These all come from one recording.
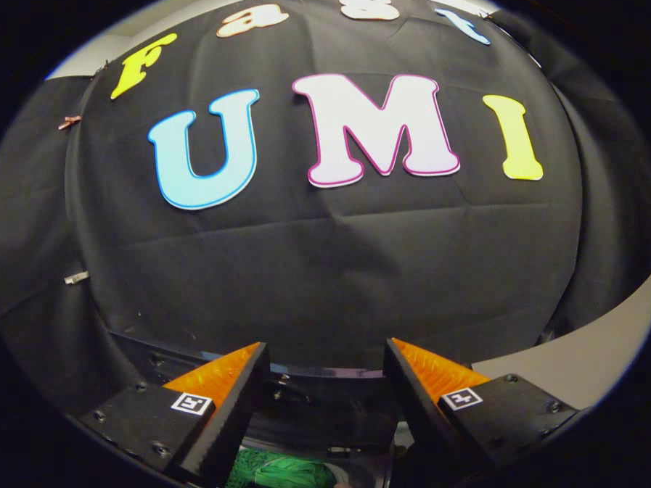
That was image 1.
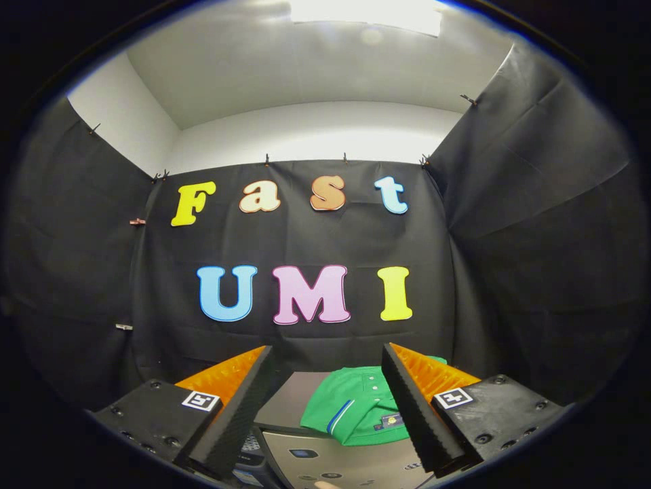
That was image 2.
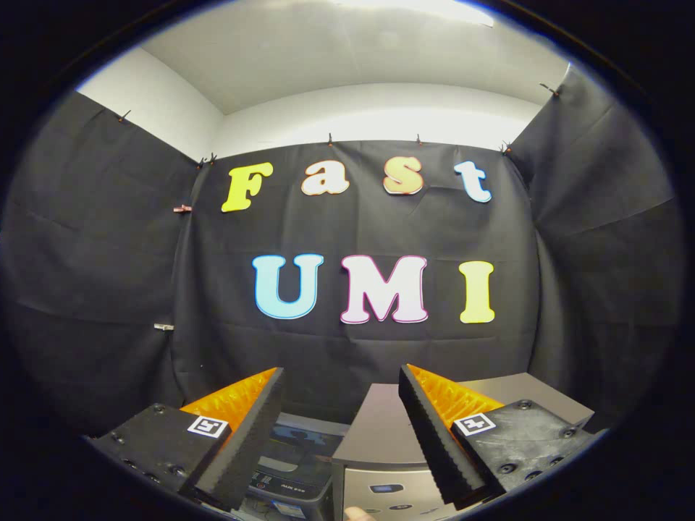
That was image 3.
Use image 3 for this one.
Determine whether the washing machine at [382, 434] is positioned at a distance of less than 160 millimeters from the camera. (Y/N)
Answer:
N
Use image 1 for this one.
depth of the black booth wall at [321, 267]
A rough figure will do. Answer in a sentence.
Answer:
The black booth wall at [321, 267] sits 520 millimeters from the camera.
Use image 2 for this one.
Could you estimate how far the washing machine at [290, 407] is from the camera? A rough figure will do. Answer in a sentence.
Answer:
Seen from the camera, the washing machine at [290, 407] lies at a depth of 300 millimeters.
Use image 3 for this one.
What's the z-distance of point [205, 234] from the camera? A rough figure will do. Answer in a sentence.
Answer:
The image puts point [205, 234] at a depth of 1062 millimeters.
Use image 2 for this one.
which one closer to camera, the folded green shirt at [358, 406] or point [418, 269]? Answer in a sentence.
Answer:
Between the folded green shirt at [358, 406] and point [418, 269], the lens is nearest to the folded green shirt at [358, 406].
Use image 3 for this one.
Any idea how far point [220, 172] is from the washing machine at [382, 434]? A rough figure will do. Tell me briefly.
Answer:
Straight-line distance, point [220, 172] to the washing machine at [382, 434]: 1565 millimeters.
